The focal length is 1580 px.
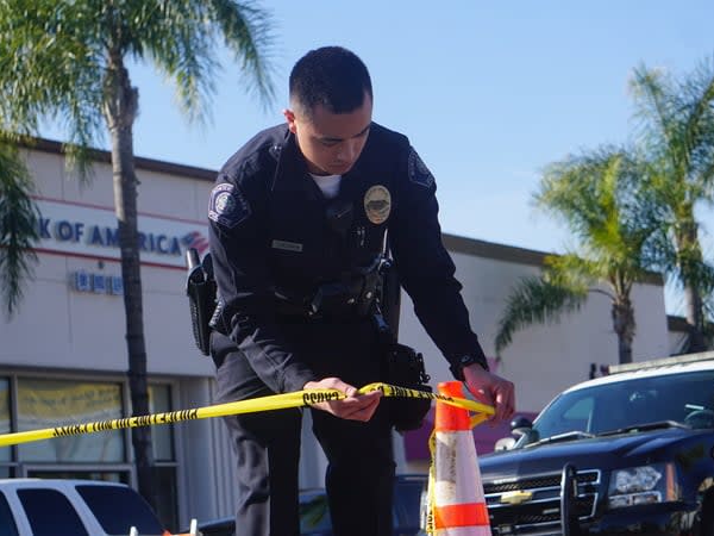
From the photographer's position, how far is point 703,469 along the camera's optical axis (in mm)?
9004

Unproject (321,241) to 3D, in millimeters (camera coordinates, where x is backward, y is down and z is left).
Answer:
(-4572, -77, 101)

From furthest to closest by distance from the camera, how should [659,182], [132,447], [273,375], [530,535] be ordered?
1. [659,182]
2. [132,447]
3. [530,535]
4. [273,375]

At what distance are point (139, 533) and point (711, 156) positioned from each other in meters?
17.7

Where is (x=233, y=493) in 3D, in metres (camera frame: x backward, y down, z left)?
(-22.92, 3.26, 1.78)

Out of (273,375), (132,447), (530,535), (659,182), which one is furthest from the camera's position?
(659,182)

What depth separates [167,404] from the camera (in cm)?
2342

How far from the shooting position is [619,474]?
891 cm

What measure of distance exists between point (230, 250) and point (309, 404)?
0.62 metres

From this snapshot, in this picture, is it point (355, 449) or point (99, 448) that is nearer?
point (355, 449)

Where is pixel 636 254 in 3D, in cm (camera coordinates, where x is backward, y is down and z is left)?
(-2867, -25, -506)

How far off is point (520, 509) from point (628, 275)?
20707 mm

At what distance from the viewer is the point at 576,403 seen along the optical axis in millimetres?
10511

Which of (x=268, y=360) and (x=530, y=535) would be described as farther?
(x=530, y=535)

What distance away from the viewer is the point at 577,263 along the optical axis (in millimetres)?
29553

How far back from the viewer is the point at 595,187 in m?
28.9

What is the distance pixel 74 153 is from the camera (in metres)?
19.1

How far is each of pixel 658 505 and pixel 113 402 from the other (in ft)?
47.5

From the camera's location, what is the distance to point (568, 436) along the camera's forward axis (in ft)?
32.9

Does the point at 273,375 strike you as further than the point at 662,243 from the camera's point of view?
No

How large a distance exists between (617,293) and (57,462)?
1297cm

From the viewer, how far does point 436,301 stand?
15.7ft

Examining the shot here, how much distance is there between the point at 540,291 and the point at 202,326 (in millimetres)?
25264
